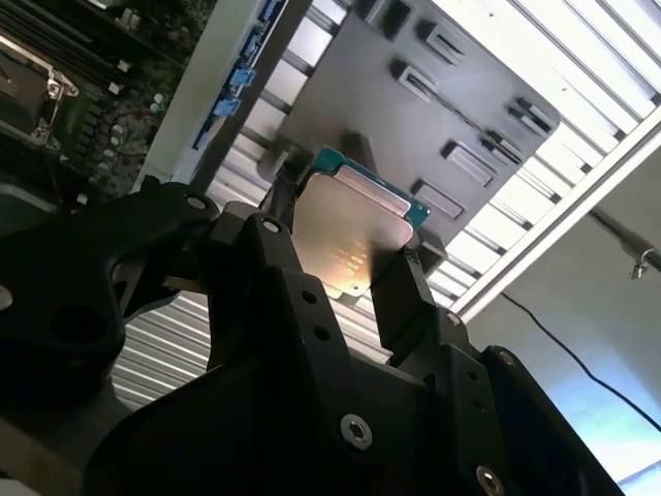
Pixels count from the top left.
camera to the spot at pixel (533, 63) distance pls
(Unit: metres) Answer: 0.365 m.
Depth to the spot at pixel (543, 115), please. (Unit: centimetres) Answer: 35.8 cm.
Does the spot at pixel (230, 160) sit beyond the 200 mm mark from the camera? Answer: Yes.
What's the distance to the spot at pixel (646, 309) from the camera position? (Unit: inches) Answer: 64.1 in.
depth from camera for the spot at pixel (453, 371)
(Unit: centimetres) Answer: 8.9 cm.
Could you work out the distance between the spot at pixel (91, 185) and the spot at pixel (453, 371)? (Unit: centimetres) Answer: 40.4 cm.
